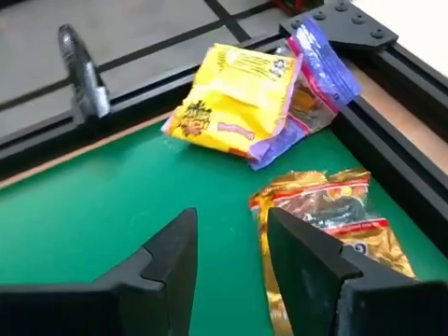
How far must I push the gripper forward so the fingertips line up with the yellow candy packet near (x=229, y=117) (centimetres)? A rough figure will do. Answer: Estimated 9 cm.
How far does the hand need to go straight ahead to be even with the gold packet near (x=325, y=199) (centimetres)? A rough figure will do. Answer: 5 cm ahead.
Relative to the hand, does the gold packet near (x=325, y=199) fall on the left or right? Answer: Right, judging by the image.
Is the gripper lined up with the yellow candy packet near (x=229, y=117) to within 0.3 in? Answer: no
